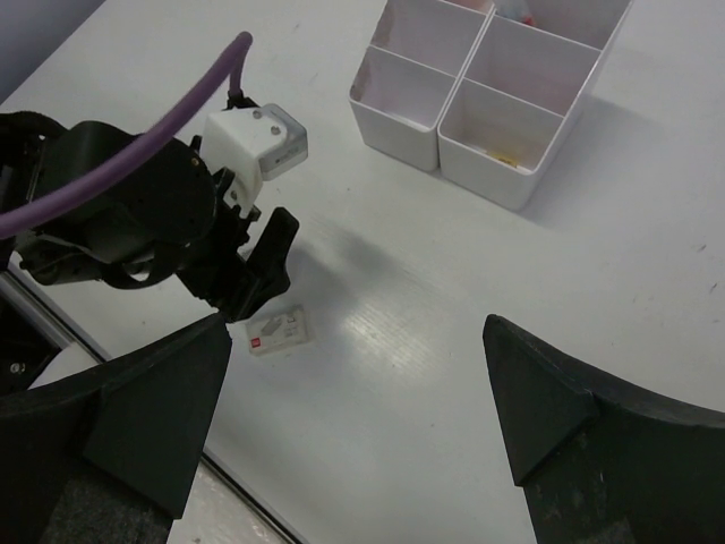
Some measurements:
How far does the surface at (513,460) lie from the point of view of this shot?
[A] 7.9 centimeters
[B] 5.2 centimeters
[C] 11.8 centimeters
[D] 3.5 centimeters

C

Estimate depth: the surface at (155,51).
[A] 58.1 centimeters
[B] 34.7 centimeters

A

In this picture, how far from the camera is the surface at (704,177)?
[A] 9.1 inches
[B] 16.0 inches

B

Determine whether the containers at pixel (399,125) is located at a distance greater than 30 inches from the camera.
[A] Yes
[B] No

B

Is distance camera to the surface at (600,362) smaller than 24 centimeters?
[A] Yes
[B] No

B

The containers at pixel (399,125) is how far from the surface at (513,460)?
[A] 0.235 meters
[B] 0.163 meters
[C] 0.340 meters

C

